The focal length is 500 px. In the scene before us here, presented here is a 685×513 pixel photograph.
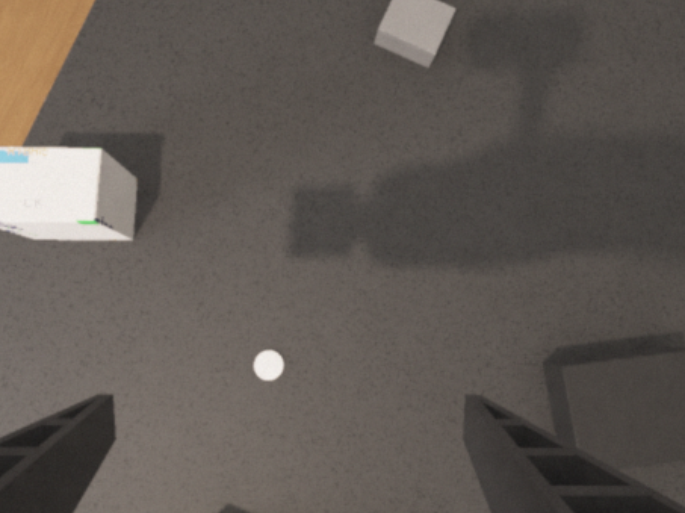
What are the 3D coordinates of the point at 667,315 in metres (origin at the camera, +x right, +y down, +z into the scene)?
(0.229, 0.041, 0.366)

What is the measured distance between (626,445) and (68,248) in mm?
381

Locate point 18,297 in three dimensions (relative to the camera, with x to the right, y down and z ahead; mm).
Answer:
(-215, 26, 330)

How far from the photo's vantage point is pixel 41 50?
110.3 centimetres

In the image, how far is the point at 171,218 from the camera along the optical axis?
1.130ft

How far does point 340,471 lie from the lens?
33.5cm

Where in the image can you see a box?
(56, 192)

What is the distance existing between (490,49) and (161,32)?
248 mm

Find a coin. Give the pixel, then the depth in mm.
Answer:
(268, 365), 337 mm

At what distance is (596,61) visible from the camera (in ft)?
1.267

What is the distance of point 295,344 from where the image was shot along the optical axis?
342mm

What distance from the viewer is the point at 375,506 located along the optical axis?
0.334 metres

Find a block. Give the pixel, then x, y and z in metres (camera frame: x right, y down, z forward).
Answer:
(415, 26), at (0.052, -0.166, 0.355)

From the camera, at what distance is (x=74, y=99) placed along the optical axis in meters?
0.349

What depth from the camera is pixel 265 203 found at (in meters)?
0.351
